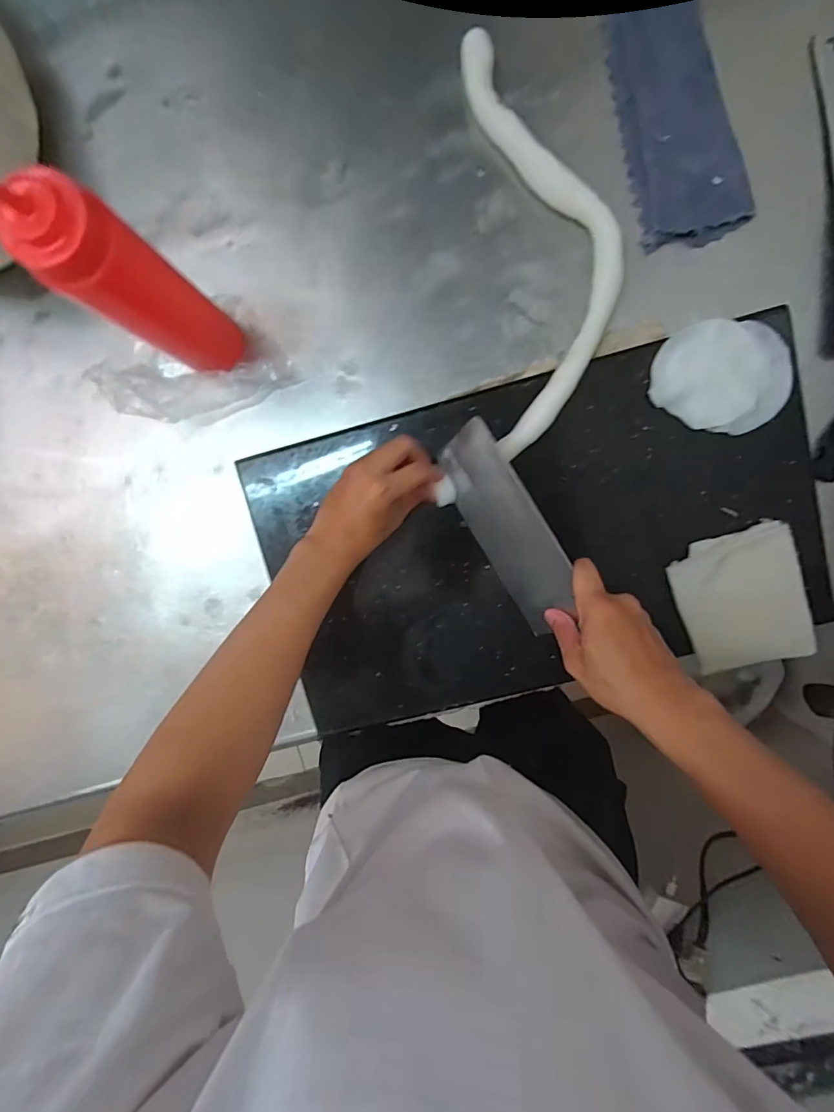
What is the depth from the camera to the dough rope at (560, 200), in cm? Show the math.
Edge pixels: (472, 28), (516, 457)
True span across the line of sight ~ 41.3 cm
Span in the image = sqrt((516 - 472)**2 + (457 - 28)**2) = 431 px
Focal length ~ 480 px
Distance = focal length * true span / span in the image = 480 * 41.3 / 431 = 46.0 cm
